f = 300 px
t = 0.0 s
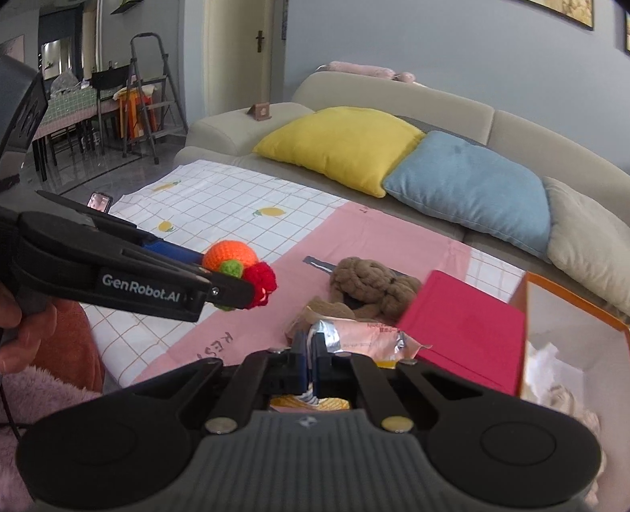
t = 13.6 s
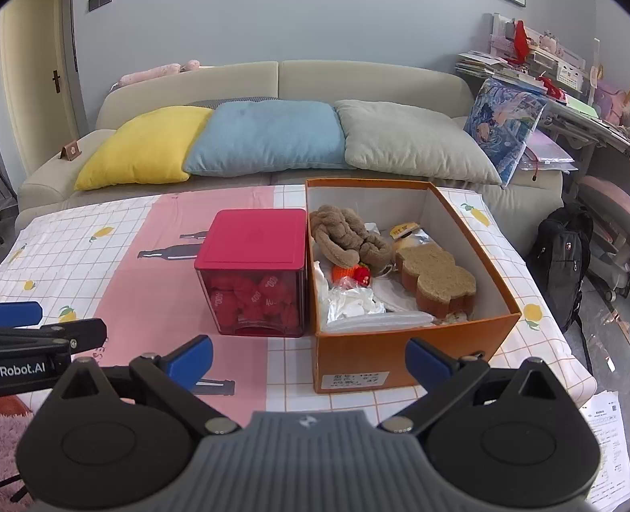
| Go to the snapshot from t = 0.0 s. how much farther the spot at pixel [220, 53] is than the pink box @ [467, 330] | 192.0 centimeters |
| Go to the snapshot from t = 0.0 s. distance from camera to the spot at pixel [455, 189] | 59.9 centimeters |
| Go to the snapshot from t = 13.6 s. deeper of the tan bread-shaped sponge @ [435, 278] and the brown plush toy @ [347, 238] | the brown plush toy |
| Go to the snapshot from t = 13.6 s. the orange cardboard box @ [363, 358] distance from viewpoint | 26.1 centimeters |
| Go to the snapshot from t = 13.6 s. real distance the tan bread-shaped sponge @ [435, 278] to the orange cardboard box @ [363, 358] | 14.5 centimeters |
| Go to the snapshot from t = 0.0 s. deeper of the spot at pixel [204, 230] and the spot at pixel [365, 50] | the spot at pixel [365, 50] |
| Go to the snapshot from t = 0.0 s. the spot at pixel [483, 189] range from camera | 58.5 centimeters |
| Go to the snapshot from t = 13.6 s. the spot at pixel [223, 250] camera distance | 32.0 centimeters |
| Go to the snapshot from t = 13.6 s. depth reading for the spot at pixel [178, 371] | 9.3 centimeters |
